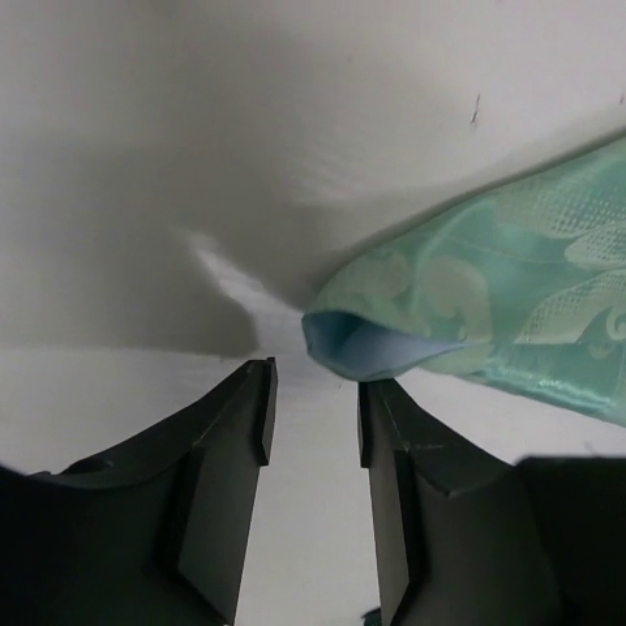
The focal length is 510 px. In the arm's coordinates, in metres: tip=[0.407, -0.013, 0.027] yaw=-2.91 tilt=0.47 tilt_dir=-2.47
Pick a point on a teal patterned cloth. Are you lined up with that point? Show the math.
Teal patterned cloth: pixel (584, 287)
Where the gripper would land: (302, 356)
Gap right in the picture ≈ 0.103 m
Gap up in the picture ≈ 0.002 m
Picture right, in the arm's axes = (cos(yaw), sin(yaw)) = (cos(-2.91), sin(-2.91)) = (-0.973, -0.230)
Picture up, in the arm's axes = (-sin(yaw), cos(yaw)) = (0.230, -0.973)
Move = gap right × picture right + gap up × picture up = 0.103 × (-0.973, -0.230) + 0.002 × (0.230, -0.973) = (-0.100, -0.026) m
New position = tip + move = (0.407, -0.013) + (-0.100, -0.026) = (0.307, -0.039) m
Length of the move = √((-0.100)² + (-0.026)²) = 0.103 m
Lined up (within 0.02 m)? 0.103 ≥ 0.02, so no
